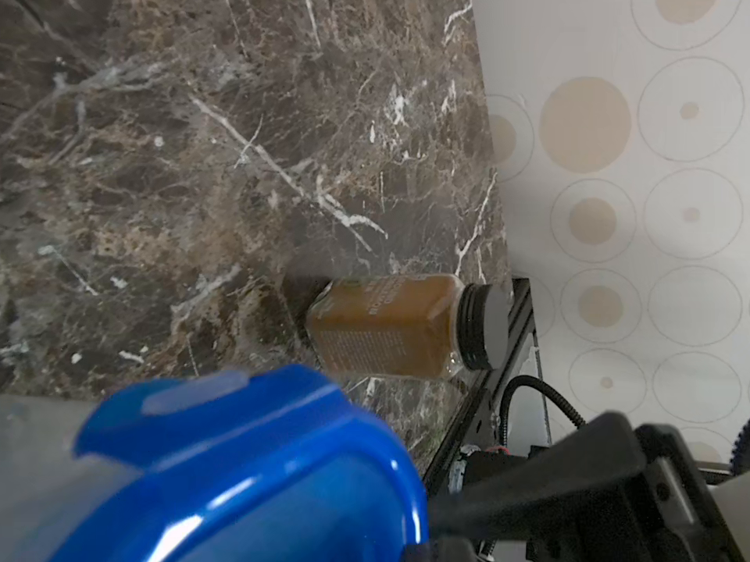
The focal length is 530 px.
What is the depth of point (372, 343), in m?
0.280
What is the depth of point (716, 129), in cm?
56.9
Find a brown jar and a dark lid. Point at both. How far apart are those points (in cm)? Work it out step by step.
Brown jar: at (394, 326), depth: about 27.2 cm
Dark lid: at (482, 304), depth: about 26.0 cm
Gap in the image plane: about 4.6 cm
Depth gap = 27.2 - 26.0 = 1.2 cm
Straight-line distance = sqrt(gap in the image plane^2 + depth gap^2) = sqrt(4.6^2 + 1.2^2) = 4.8 cm
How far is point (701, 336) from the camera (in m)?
0.664
